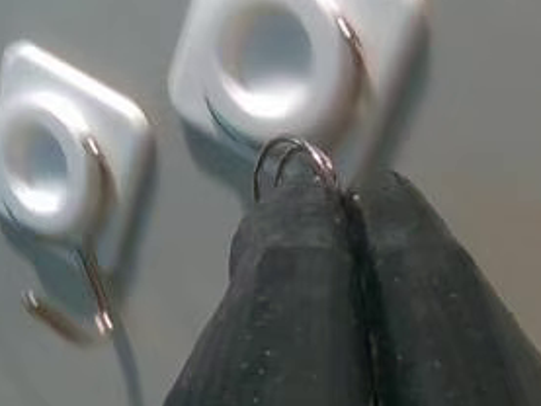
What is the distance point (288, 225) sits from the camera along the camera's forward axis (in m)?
0.08

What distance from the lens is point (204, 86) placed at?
0.14 meters

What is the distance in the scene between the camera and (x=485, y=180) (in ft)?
0.41

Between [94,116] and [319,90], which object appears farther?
[94,116]

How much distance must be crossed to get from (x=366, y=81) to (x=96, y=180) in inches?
2.48

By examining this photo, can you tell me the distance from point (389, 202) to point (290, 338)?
3.2 centimetres

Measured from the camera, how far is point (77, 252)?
0.568ft

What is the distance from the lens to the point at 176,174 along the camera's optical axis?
6.21 inches

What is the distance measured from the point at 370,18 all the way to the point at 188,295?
0.07m

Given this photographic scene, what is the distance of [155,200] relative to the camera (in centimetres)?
16.2

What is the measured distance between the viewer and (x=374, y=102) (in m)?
0.13

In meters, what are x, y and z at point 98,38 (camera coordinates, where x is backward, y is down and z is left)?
(-0.160, -0.034, 0.035)

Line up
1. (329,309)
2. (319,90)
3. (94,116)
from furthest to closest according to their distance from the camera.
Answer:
1. (94,116)
2. (319,90)
3. (329,309)

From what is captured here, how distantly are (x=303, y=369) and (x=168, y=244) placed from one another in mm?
104

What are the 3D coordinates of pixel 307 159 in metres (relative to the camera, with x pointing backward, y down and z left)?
(-0.135, -0.008, -0.006)

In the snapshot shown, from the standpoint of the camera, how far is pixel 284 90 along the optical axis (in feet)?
0.44

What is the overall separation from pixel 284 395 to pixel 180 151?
0.10 meters

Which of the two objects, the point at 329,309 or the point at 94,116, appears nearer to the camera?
the point at 329,309

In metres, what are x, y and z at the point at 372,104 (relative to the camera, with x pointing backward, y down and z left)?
(-0.128, -0.016, -0.017)

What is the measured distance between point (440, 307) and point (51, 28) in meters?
0.12

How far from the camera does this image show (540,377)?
65mm

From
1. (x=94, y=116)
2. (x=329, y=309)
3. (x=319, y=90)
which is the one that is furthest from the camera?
(x=94, y=116)
